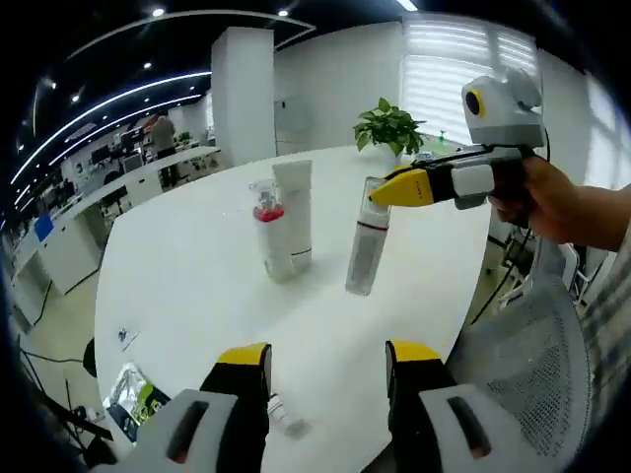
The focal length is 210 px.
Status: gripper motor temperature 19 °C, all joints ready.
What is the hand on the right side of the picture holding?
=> A hand-held gripper
Depth of point <233, 108> from the viewer?
=> 200.0 cm.
Estimate the depth separation of point <315, 233> relative to the white counter located at <187, 266>.
=> 10.2 cm.
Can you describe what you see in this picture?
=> In a bright office, a person uses a hand-held gripper with yellow tips to hold a clear container over a white table with other containers on it, while your own yellow-tipped jaws show at the bottom.
How far back from the lens is the white tube located at <295, 215>?
=> 31.3 cm.
how far away is the point located at <268, 214> from the camera in this shot
=> 27.0 cm.
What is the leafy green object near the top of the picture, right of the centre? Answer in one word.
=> Plant
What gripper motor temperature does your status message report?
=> My gripper motor temperature is reported as 19 °C.
